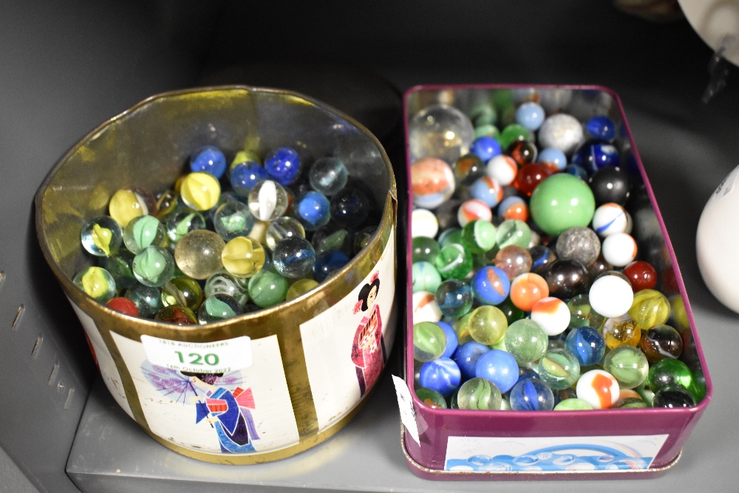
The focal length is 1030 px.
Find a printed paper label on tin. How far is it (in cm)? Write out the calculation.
Location: (551, 452)
Endpoints: (447, 454), (660, 448)
Apparent span = sqrt((660 - 447)**2 + (454 - 448)**2) = 213 px
Real span ~ 7.8 cm
Depth = focal length * real span / apparent span = 1030 * 7.8 / 213 = 37.7 cm
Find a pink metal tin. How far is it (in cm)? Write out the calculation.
Location: (552, 428)
Endpoints: (552, 88), (552, 478)
Apparent span = 478 - 88 = 390 px
Real span ~ 14.3 cm
Depth = focal length * real span / apparent span = 1030 * 14.3 / 390 = 37.8 cm
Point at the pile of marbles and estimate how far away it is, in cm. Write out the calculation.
Location: (540, 264)
Endpoints: (454, 106), (609, 406)
Apparent span = sqrt((609 - 454)**2 + (406 - 106)**2) = 338 px
Real span ~ 14.3 cm
Depth = focal length * real span / apparent span = 1030 * 14.3 / 338 = 43.6 cm
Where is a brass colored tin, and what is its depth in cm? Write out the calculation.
Location: (159, 163)
Endpoints: (103, 125), (387, 349)
Apparent span = sqrt((387 - 103)**2 + (349 - 125)**2) = 362 px
Real span ~ 14.5 cm
Depth = focal length * real span / apparent span = 1030 * 14.5 / 362 = 41.3 cm
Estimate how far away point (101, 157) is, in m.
0.40
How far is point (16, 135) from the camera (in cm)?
36.5
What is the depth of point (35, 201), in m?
0.37
